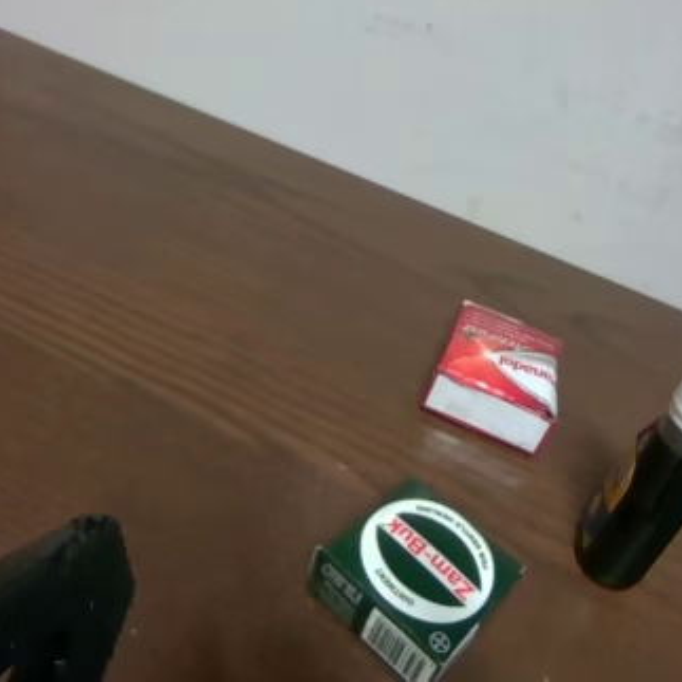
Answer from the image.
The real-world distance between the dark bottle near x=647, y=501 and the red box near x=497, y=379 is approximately 4.2 inches.
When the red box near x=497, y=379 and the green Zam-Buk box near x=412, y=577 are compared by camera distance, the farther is the red box.
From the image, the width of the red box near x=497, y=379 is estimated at 2.6 inches.
